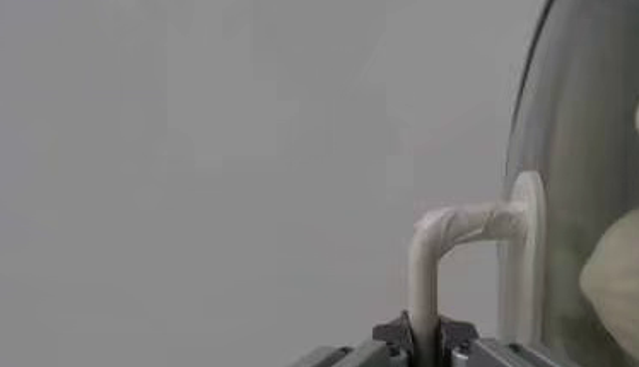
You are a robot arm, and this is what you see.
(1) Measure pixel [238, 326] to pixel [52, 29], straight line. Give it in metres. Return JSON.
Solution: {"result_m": 0.317}
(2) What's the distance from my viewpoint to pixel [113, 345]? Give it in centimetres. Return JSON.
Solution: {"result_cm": 51.2}
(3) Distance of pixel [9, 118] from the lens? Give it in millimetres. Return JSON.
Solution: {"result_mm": 538}
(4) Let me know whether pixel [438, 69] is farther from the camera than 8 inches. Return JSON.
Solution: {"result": true}
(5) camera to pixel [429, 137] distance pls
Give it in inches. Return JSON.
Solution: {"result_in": 19.5}
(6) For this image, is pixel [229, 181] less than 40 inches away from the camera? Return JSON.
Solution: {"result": true}
